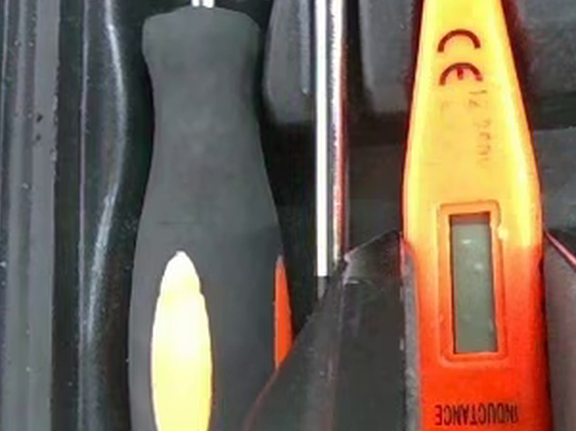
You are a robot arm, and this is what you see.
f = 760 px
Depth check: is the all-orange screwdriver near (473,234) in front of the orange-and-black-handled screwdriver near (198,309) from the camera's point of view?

Yep.

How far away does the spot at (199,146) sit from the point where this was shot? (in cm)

Approximately 11.3 cm.

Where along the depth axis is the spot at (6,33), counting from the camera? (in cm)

About 12.3 cm.

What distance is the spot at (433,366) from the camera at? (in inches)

Roughly 3.4 in.

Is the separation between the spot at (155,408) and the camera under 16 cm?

Yep.

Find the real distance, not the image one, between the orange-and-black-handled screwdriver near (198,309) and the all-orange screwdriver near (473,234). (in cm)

4.1 cm

